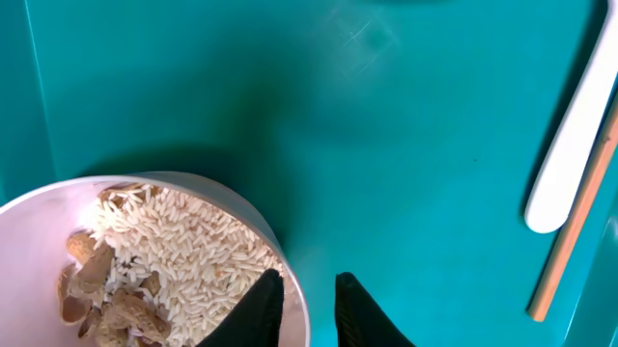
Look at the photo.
Input: Looking at the image, is the wooden stick situated on the gripper's left or right?
Output: right
Input: How deep is the wooden stick relative to the fingertips, in the gripper's pointing direction in m? A rough figure will do. Leave out the unit.
Output: 0.06
